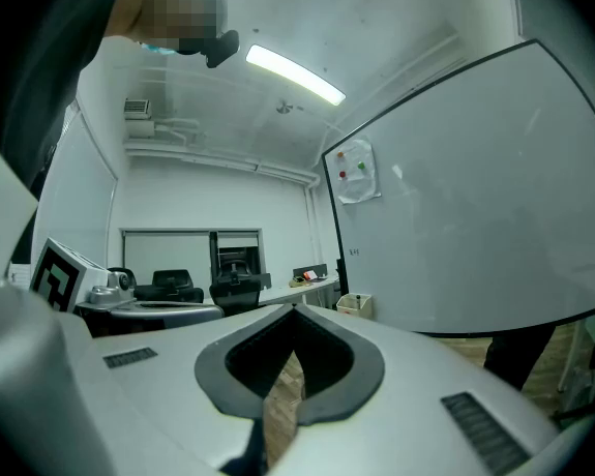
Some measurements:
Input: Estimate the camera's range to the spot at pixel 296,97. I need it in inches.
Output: Approx. 75.5 inches.
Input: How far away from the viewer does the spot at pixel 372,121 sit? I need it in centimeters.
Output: Approx. 55.1 centimeters.
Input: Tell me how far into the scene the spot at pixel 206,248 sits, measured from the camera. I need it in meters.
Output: Approx. 2.293 meters.
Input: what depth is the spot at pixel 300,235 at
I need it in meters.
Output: Approx. 3.291 meters.
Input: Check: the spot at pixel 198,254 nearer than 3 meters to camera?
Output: Yes.
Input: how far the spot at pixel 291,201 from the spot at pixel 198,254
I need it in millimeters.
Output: Approx. 2110 millimeters.
